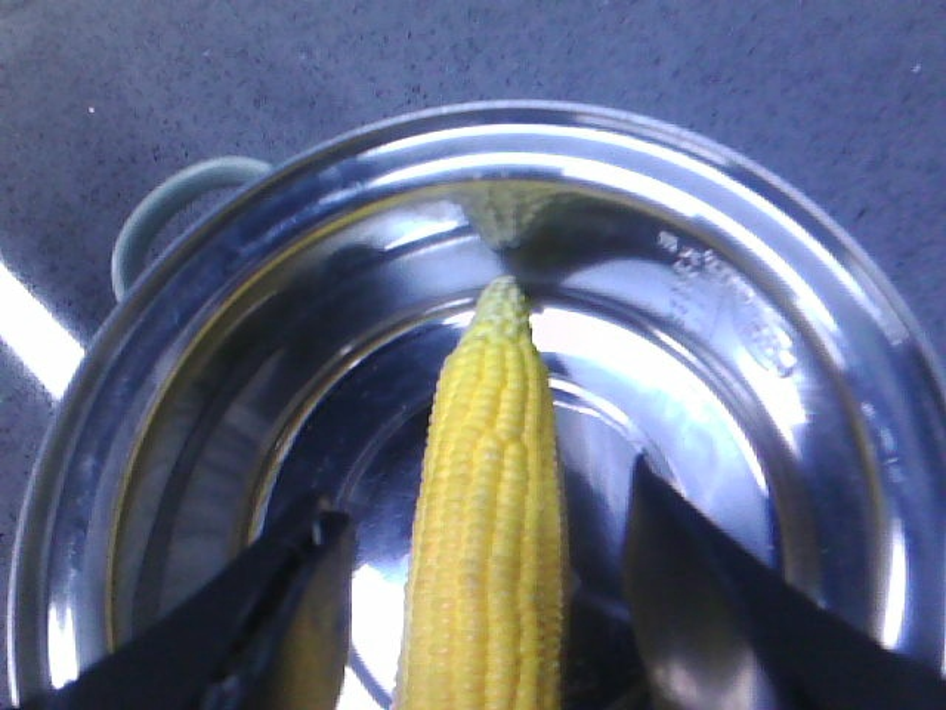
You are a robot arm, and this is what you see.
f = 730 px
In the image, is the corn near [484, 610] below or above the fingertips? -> below
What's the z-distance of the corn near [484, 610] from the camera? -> 0.205 metres
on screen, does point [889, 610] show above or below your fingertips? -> below
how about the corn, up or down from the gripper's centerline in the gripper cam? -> down
